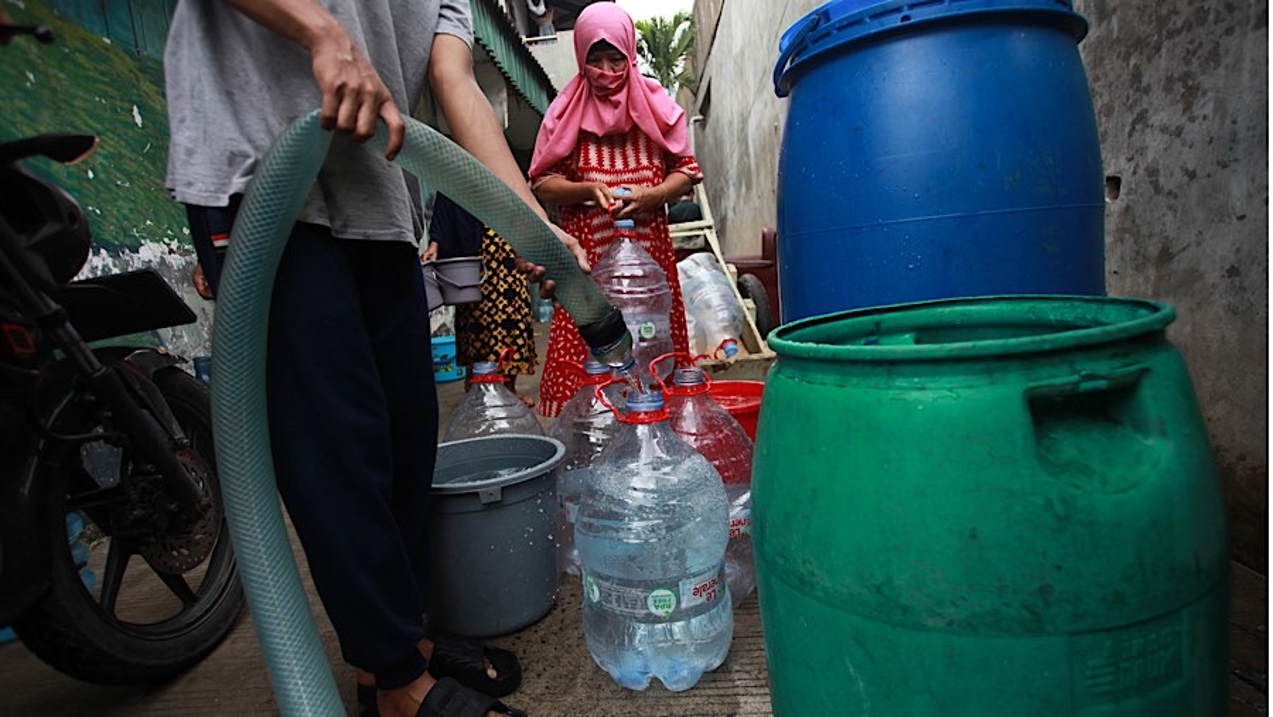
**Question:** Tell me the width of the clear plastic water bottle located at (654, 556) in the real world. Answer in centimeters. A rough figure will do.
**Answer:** 24 centimeters

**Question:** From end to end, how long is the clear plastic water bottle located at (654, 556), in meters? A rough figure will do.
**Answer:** 0.49 meters

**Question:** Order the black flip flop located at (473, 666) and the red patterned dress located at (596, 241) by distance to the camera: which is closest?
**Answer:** the black flip flop

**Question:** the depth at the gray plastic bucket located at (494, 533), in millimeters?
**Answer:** 1328 millimeters

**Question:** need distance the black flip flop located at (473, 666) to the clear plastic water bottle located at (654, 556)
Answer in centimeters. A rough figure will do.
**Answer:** 33 centimeters

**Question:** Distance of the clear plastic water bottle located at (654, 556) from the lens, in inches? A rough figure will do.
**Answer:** 52 inches

